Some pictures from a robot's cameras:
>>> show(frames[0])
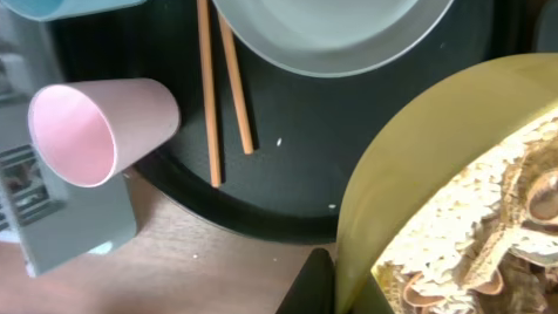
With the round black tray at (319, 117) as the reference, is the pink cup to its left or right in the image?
Left

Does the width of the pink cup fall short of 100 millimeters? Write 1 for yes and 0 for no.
1

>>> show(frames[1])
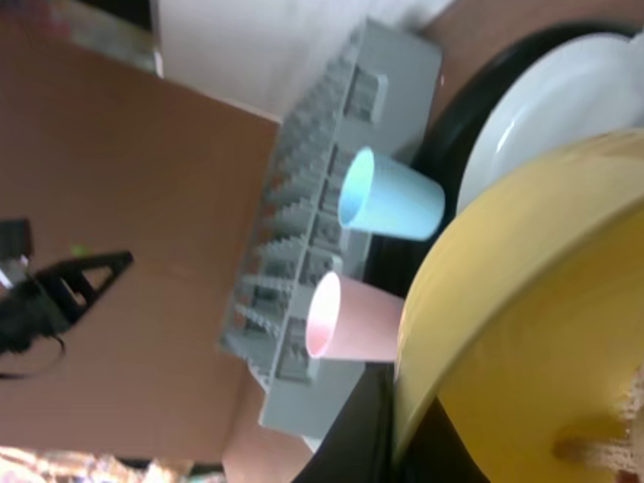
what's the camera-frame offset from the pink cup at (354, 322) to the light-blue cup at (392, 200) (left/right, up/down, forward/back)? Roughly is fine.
32 millimeters right / 102 millimeters up / 20 millimeters forward

